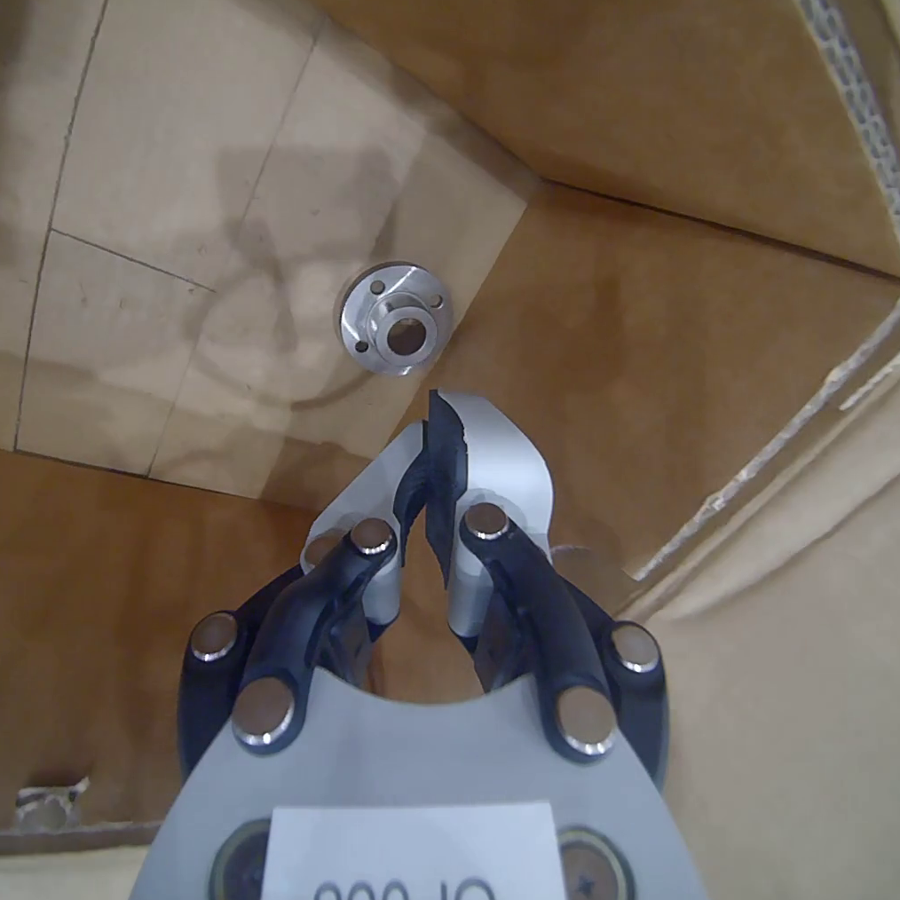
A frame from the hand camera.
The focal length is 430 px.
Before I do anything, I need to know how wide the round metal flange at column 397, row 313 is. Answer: Around 2.1 in across.
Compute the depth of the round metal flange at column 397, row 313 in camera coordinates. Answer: About 7.5 in.
